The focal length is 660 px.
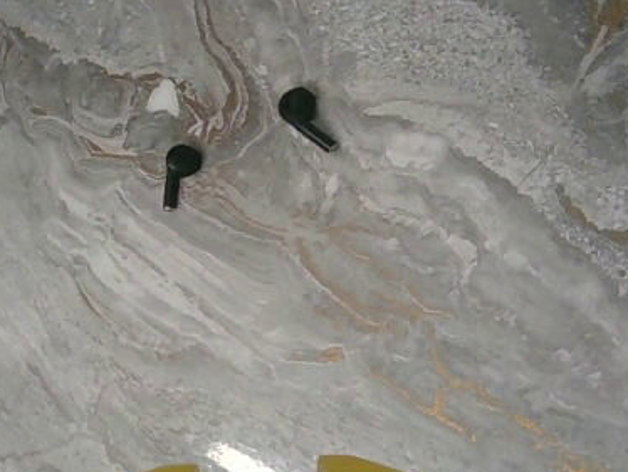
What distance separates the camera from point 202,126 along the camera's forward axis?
1.018 ft

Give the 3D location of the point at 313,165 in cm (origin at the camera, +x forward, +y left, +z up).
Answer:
(28.2, 0.1, 3.0)

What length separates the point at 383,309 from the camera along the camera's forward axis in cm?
26.3

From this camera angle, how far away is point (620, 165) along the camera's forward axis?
22.9 centimetres

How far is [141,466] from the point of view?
0.313 metres

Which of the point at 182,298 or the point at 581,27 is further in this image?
the point at 182,298

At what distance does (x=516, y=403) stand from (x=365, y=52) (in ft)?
0.487

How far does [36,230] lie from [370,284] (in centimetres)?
20.2

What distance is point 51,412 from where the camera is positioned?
34.4 cm

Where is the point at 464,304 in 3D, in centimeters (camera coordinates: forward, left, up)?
(24.9, -5.5, -2.6)

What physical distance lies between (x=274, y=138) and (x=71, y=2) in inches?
6.37

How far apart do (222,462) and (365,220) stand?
0.127 m

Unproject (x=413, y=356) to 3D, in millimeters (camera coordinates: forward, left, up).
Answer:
(256, -38, -46)

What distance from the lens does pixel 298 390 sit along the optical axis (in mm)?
278

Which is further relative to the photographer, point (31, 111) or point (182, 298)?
point (31, 111)

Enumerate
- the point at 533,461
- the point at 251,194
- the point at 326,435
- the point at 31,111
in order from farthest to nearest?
the point at 31,111 → the point at 251,194 → the point at 326,435 → the point at 533,461

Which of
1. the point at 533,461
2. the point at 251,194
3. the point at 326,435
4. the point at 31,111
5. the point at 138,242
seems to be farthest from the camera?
the point at 31,111

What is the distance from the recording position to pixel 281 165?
289 mm

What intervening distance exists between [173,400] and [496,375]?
0.149 metres

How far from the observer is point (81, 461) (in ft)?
1.087

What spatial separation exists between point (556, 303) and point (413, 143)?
0.079 meters

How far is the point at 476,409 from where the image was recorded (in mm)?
244

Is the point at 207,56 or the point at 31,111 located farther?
the point at 31,111
